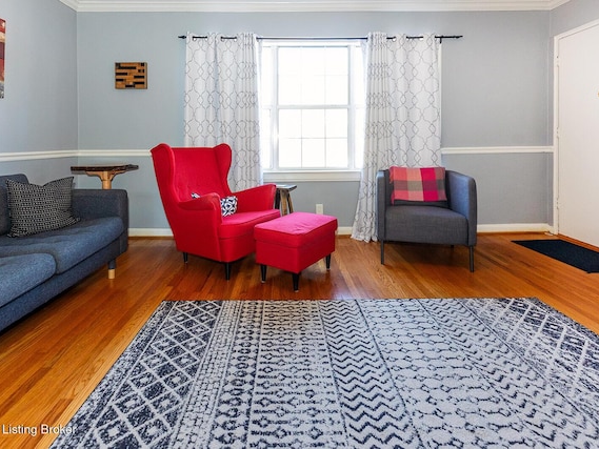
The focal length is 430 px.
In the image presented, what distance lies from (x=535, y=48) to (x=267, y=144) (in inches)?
124

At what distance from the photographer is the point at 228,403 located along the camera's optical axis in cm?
164

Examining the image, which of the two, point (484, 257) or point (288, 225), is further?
point (484, 257)

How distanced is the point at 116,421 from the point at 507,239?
4.26 meters

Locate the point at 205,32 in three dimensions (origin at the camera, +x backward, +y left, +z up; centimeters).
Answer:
(-461, 102, 209)

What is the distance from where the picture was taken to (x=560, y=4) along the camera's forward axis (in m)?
4.51

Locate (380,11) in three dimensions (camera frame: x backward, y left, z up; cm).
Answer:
(-464, -88, 233)

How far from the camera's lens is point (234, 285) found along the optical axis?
313cm

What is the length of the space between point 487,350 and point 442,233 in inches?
61.1

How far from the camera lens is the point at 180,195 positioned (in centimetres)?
361

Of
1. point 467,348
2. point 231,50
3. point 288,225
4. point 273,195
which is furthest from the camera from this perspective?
point 231,50

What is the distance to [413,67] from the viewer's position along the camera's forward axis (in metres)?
4.63

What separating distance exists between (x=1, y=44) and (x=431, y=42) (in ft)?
13.1

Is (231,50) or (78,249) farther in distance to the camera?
(231,50)

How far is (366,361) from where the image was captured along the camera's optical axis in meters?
1.97

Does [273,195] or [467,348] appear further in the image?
[273,195]

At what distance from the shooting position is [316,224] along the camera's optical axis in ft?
10.5

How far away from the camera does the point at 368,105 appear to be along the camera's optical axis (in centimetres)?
461

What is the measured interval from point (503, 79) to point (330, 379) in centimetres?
428

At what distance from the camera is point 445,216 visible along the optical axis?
3508 mm

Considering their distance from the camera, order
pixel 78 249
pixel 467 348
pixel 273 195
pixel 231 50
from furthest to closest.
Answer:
pixel 231 50 > pixel 273 195 > pixel 78 249 > pixel 467 348

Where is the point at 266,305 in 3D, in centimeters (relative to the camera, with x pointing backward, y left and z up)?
(-271, 21, -52)

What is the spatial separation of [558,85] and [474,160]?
1.14 meters
